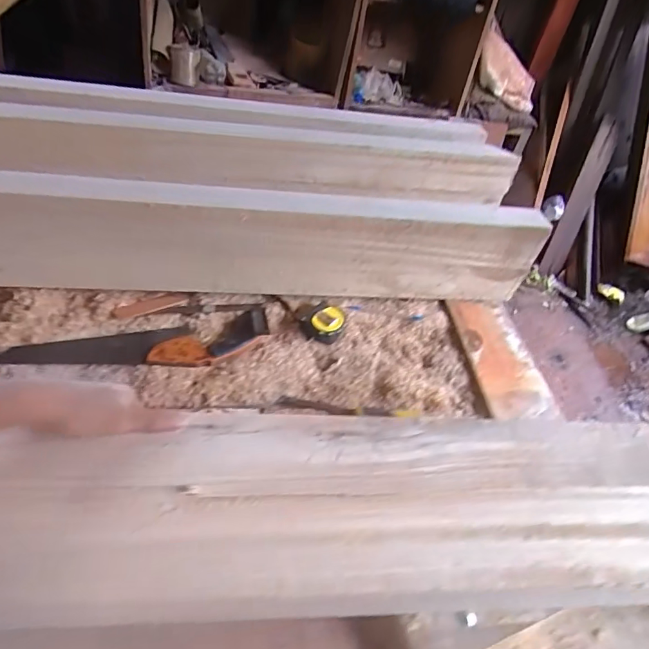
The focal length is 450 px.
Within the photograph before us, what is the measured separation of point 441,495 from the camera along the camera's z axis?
44.7 centimetres

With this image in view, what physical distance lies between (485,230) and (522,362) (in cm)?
23.5

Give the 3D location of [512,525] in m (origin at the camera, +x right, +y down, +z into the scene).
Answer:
(0.181, 0.194, 0.437)

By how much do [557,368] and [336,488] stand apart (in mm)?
1830

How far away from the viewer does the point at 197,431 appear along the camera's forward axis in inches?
18.14

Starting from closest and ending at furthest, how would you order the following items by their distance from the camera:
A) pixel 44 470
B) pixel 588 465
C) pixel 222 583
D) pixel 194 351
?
pixel 222 583, pixel 44 470, pixel 588 465, pixel 194 351

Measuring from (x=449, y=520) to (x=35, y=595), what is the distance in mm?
354

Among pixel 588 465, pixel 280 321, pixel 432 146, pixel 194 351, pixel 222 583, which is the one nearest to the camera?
pixel 222 583

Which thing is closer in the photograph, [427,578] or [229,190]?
[427,578]

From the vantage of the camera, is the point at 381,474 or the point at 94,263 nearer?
the point at 381,474

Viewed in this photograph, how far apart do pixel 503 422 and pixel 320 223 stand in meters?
0.400

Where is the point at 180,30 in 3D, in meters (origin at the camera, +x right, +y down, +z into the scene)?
(-0.579, -1.183, 1.823)

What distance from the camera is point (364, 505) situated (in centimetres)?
43.1

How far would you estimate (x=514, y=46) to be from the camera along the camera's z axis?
2395 millimetres

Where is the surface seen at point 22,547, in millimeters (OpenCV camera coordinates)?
(-247, 183, 370)

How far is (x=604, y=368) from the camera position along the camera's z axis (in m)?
2.191

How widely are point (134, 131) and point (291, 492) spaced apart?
722 millimetres

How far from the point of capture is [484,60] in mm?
2033

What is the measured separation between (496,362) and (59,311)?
737 mm

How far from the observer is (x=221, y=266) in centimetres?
74.0

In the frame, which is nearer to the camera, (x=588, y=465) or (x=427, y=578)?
(x=427, y=578)

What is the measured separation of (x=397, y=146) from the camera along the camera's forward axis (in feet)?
3.174

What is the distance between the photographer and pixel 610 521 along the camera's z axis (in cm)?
45.5
